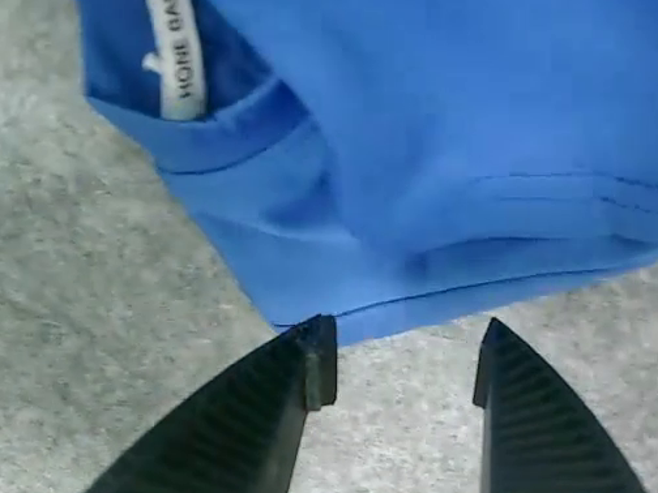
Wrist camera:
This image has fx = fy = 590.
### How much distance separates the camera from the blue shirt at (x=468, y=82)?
13.5 cm

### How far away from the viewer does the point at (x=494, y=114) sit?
13.8 cm

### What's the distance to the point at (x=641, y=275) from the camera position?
16.4 cm

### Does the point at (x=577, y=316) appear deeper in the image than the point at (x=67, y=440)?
No

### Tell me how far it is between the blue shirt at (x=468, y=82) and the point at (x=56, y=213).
11.9 cm

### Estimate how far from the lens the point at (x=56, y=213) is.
17.4 cm

